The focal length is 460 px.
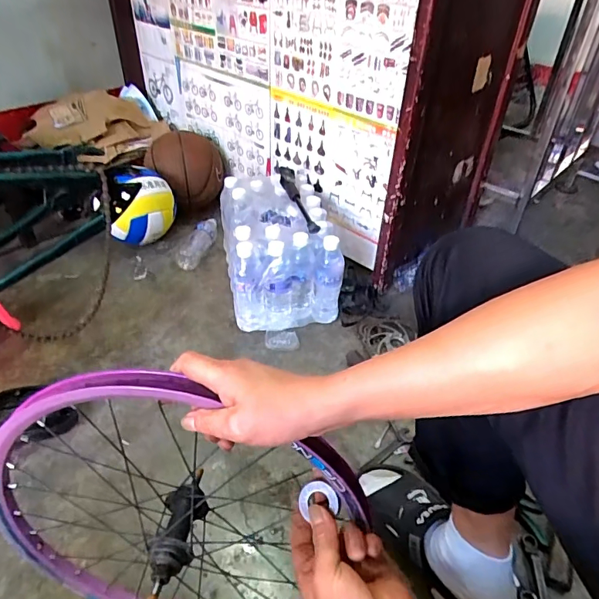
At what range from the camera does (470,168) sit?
3.955ft

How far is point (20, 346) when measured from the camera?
97.0 cm

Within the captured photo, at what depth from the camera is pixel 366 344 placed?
1011 millimetres

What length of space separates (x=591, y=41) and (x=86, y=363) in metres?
1.455

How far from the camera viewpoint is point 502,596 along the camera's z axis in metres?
0.554

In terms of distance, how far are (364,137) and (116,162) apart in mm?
769

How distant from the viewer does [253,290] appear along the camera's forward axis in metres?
0.964

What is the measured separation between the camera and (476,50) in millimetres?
945

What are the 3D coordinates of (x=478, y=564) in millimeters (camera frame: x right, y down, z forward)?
(220, 327, 562)

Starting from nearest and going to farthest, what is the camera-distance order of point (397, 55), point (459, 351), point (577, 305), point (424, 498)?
point (577, 305)
point (459, 351)
point (424, 498)
point (397, 55)

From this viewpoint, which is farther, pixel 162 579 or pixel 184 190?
pixel 184 190

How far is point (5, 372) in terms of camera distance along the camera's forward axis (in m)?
0.911

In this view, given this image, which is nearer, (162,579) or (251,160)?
(162,579)

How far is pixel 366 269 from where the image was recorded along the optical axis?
3.963 ft

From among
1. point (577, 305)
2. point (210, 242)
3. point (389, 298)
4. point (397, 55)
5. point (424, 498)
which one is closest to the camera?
point (577, 305)

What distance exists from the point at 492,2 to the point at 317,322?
2.403 ft

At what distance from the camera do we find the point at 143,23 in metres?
1.345

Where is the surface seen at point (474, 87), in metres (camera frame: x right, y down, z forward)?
(0.393, -0.476, 1.025)

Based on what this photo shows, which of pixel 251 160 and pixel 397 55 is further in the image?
pixel 251 160

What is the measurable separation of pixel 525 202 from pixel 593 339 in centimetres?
111.7

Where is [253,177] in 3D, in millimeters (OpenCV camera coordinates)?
(-134, -358, 1335)

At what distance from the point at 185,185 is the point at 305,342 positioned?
622mm

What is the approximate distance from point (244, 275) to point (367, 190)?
1.241 feet
